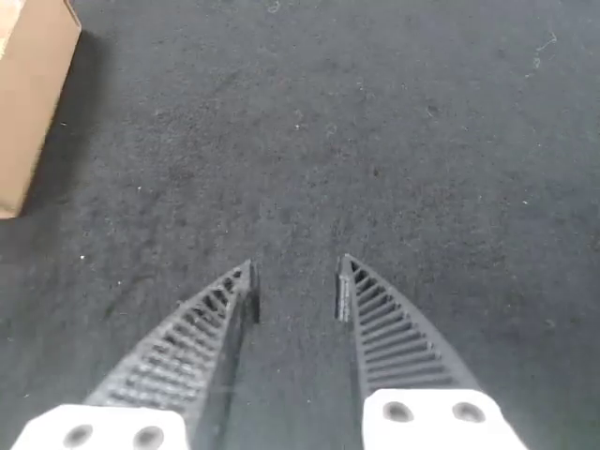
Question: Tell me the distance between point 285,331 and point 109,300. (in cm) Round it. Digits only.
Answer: 8

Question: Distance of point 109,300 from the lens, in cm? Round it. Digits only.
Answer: 20

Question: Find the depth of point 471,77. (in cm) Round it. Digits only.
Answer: 23

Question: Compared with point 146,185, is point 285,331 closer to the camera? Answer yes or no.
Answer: yes

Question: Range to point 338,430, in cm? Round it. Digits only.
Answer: 17

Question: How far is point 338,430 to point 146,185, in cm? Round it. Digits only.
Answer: 15

